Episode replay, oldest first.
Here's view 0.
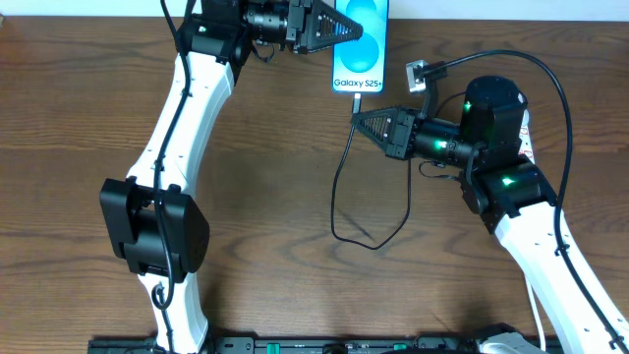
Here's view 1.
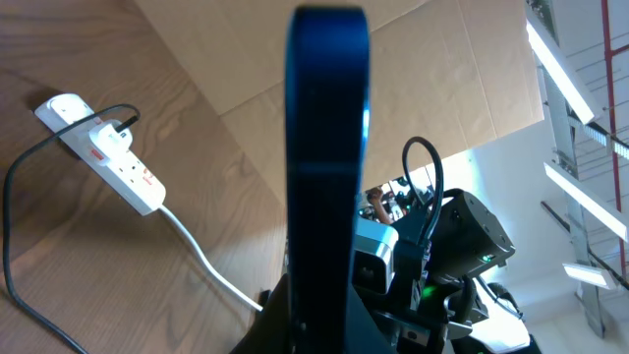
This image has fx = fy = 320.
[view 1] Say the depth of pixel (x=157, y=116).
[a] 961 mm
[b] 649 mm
b
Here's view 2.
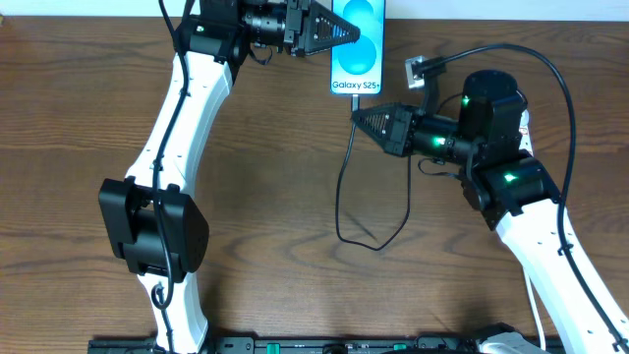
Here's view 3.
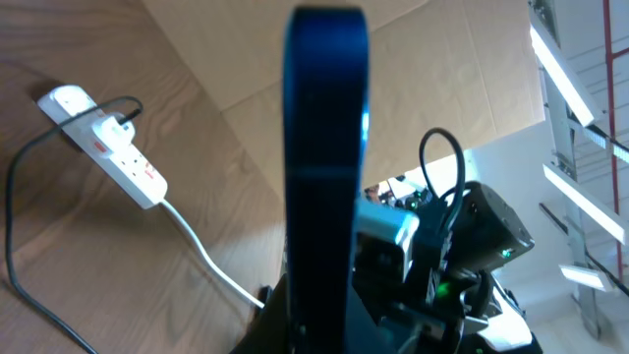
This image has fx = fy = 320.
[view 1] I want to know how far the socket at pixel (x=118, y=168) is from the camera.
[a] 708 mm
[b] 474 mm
b
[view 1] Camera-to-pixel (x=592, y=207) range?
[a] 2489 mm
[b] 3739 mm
b
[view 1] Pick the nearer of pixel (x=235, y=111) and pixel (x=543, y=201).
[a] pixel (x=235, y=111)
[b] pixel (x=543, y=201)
a
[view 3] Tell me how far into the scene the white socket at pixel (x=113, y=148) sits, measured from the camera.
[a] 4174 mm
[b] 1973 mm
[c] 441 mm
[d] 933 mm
c
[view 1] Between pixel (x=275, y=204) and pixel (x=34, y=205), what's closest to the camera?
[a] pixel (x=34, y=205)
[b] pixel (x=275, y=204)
a
